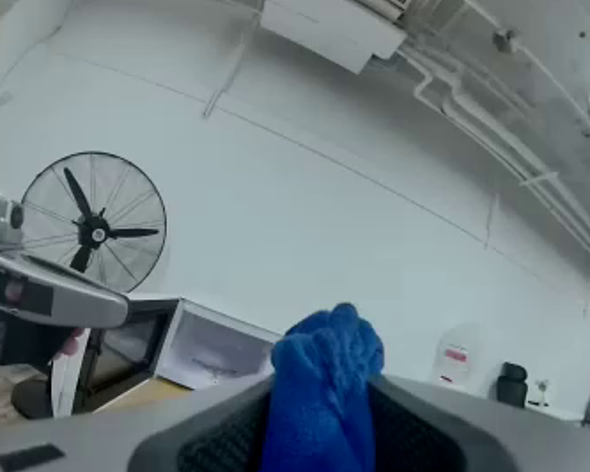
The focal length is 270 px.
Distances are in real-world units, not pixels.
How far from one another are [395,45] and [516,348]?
293.7 centimetres

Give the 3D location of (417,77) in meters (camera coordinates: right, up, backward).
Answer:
(1.105, 1.488, -2.133)

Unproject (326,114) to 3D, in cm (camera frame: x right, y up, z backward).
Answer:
(24.2, 97.0, -202.7)

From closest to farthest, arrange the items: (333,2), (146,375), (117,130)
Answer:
(146,375)
(333,2)
(117,130)

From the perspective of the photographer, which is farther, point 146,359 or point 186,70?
point 186,70

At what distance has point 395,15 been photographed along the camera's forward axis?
4.655 ft

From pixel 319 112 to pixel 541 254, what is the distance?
281.1 centimetres

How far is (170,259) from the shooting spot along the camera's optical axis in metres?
1.661

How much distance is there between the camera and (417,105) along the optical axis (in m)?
2.215

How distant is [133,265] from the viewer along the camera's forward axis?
145.9 cm

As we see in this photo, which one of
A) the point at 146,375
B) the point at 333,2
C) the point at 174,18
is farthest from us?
the point at 174,18

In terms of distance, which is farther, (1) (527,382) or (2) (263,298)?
(1) (527,382)

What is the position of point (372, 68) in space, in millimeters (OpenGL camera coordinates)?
(680, 1531, -2151)

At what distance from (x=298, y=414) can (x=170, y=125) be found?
211.0 cm

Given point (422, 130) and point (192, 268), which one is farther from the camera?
point (422, 130)

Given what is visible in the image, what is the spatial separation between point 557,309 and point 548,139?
1966mm

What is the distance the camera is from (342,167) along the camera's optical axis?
1.973 metres

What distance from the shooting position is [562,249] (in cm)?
236.7

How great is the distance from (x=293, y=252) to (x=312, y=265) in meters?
0.158

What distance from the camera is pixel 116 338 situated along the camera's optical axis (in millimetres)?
488

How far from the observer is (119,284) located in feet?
4.656

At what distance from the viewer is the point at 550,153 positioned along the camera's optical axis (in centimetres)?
177.7

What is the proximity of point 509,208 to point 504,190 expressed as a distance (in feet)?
0.637
